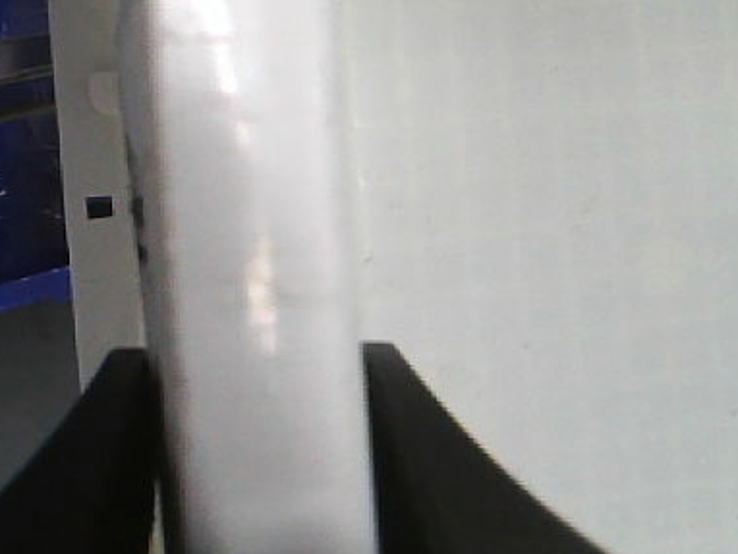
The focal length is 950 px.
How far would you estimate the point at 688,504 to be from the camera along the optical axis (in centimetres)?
34.5

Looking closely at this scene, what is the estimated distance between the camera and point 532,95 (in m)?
0.32

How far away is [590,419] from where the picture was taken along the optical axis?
0.33 m

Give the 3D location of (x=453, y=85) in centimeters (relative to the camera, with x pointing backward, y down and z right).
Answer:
(-30.6, -6.1, 2.7)

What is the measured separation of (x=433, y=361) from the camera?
1.014 feet

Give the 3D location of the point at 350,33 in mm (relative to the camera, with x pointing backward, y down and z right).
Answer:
(-291, -76, -5)

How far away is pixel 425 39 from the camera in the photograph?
11.85 inches

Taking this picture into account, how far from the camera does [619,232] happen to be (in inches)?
13.06

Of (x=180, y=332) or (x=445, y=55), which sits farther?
(x=445, y=55)

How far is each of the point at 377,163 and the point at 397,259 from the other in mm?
31

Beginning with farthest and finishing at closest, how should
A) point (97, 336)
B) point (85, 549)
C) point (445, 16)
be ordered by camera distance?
point (445, 16) → point (97, 336) → point (85, 549)

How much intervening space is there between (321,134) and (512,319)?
0.24m

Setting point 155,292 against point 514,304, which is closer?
point 155,292

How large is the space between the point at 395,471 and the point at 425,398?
0.01 meters

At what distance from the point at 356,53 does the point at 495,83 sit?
4.9 cm

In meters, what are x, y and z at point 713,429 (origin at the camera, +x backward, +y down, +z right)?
(-0.349, 0.051, 0.116)

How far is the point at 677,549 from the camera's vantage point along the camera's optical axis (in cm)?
34.4

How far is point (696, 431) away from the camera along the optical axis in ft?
1.14

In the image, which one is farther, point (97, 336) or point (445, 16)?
point (445, 16)

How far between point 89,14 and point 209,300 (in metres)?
0.16

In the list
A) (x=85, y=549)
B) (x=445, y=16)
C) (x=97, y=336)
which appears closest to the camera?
(x=85, y=549)

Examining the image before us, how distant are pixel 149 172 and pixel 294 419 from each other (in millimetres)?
26

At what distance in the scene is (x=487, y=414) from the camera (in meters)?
0.31
